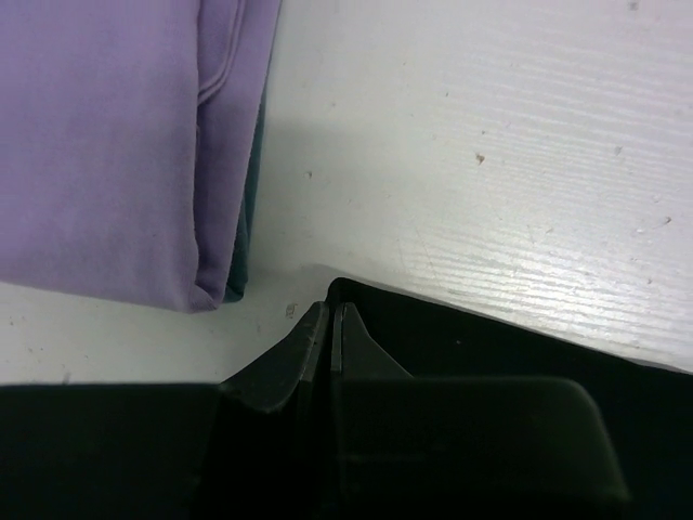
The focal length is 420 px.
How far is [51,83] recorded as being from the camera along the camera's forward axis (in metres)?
0.120

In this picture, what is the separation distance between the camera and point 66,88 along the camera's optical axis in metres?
0.119

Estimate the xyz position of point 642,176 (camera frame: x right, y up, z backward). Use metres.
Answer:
(0.113, 0.034, -0.158)

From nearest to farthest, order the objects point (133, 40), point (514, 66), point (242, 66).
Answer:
point (133, 40) < point (242, 66) < point (514, 66)

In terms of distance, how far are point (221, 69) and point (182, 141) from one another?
0.029 meters

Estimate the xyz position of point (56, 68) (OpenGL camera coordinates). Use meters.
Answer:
(-0.082, 0.056, -0.119)

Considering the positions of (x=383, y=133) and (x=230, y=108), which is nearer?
(x=230, y=108)

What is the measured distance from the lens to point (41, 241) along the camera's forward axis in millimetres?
124

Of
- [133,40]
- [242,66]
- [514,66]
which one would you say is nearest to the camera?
[133,40]

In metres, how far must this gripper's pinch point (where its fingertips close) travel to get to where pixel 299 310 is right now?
0.027

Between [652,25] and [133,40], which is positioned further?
[652,25]

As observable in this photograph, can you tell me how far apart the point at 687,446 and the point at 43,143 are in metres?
0.243

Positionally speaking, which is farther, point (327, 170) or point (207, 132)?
point (327, 170)

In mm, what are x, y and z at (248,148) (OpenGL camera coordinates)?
(-33, 39, -143)

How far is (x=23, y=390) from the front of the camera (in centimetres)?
3.5

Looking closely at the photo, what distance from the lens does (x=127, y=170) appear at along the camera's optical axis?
118mm

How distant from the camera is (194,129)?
11.9 centimetres

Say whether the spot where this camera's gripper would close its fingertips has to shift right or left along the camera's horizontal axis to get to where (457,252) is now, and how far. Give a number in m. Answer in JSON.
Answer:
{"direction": "right", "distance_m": 0.050}

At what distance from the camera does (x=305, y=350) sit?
0.099 m

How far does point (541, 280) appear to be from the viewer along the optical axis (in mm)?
163

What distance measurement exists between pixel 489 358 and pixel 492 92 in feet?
0.338

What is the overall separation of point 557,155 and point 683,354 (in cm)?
9.0

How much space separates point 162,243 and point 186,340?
0.231 ft

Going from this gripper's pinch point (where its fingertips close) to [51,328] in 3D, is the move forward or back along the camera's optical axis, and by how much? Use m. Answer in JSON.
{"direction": "forward", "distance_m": 0.034}

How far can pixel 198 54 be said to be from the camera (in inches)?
4.90

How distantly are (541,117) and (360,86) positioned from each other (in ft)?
0.235

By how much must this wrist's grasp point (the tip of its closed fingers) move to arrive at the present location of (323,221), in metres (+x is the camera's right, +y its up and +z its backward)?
(-0.003, 0.034, -0.021)
